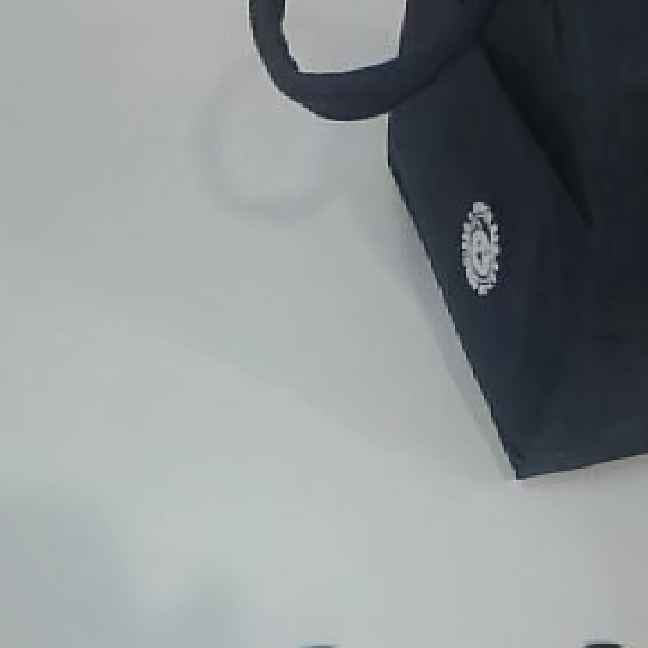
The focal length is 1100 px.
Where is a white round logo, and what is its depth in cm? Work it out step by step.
Location: (480, 247)
Edges: (480, 202), (480, 294)
Size in pixels = 294 - 202 = 92 px
Actual size ~ 3.6 cm
Depth = focal length * actual size / size in pixels = 1100 * 3.6 / 92 = 43.0 cm
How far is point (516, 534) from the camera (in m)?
0.436
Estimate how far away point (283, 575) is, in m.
0.430
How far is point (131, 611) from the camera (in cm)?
42.3
